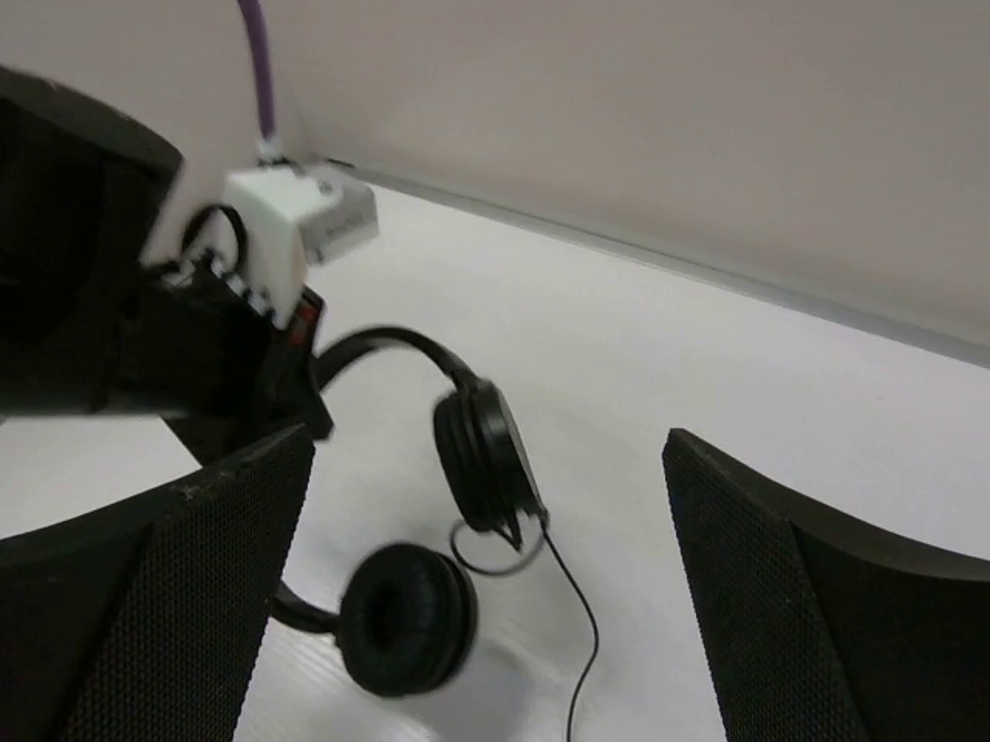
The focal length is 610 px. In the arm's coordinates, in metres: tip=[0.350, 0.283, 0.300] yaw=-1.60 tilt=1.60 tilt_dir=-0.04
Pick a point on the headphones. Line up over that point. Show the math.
Headphones: at (404, 626)
Going straight down, the gripper lands at: (558, 715)
Error right in the picture ≈ -0.060 m
Error up in the picture ≈ 0.008 m
Picture right, in the arm's axes = (cos(yaw), sin(yaw)) = (cos(-1.60), sin(-1.60)) = (-0.029, -1.000)
Picture up, in the arm's axes = (-sin(yaw), cos(yaw)) = (1.000, -0.029)
Move = error right * picture right + error up * picture up = -0.060 * (-0.029, -1.000) + 0.008 * (1.000, -0.029) = (0.010, 0.060) m
Goal = tip + move = (0.350, 0.283) + (0.010, 0.060) = (0.360, 0.343) m
Distance to move = sqrt(0.010^2 + 0.060^2) = 0.061 m
Lined up before the move (within 0.02 m)? 0.061 >= 0.02, so no
